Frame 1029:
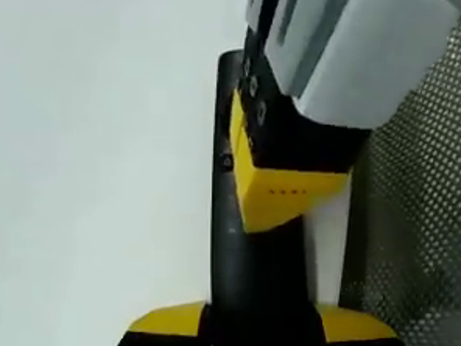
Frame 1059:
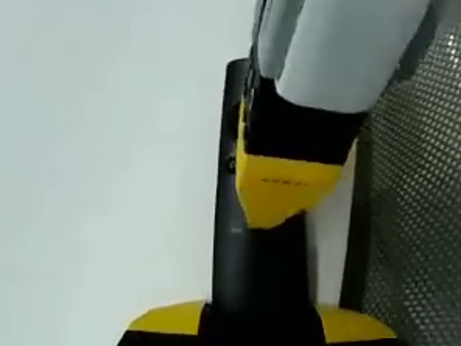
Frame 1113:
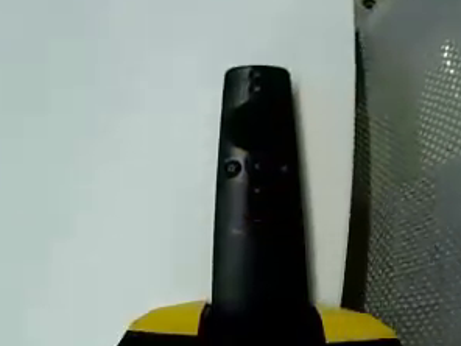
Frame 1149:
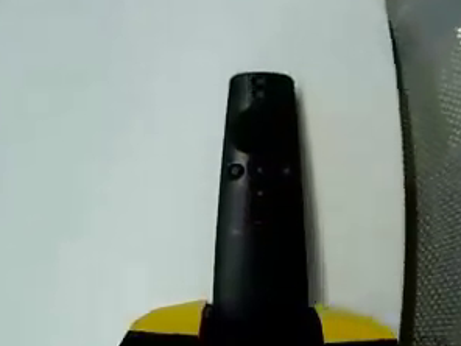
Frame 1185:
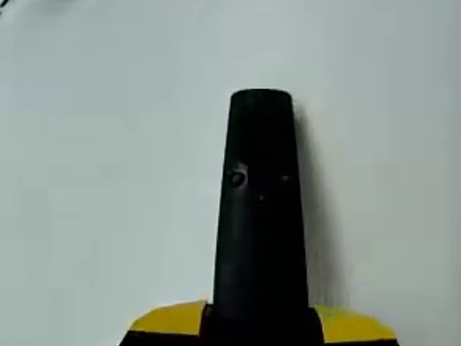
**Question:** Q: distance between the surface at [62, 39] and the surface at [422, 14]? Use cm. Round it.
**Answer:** 40 cm

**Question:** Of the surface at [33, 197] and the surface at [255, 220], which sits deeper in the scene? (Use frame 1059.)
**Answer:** That would be the surface at [33, 197].

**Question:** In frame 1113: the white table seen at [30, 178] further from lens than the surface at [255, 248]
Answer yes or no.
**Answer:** yes

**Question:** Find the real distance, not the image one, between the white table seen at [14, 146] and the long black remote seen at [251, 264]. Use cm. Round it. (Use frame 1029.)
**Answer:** That's roughly 16 cm.

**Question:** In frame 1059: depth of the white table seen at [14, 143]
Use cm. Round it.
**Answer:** 18 cm, roughly.

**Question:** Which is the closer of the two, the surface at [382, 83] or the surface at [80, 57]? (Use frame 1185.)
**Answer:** The surface at [382, 83] is closest.

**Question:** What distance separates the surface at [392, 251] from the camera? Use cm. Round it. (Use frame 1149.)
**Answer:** That's 14 cm.

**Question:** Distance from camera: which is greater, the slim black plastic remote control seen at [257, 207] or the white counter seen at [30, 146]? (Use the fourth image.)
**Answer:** Farther: the white counter

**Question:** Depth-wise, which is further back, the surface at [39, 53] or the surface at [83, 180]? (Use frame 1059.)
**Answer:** The surface at [39, 53], I'd say.

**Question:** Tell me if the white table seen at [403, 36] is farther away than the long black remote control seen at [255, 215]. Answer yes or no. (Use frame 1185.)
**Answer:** yes

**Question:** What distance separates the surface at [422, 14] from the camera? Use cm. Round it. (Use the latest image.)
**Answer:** Around 20 cm.

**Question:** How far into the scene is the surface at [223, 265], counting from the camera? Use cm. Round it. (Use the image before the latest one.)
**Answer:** Roughly 12 cm.

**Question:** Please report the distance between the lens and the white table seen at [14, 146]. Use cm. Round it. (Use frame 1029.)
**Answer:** It's roughly 18 cm from the lens.

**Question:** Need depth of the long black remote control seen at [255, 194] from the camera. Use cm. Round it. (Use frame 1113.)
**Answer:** 13 cm from the camera.

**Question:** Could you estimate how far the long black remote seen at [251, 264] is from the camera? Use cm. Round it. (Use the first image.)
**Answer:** The camera is 11 cm from the long black remote seen at [251, 264].

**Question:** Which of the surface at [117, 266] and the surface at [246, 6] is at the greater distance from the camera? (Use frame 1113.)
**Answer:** The surface at [246, 6] is the farther one.

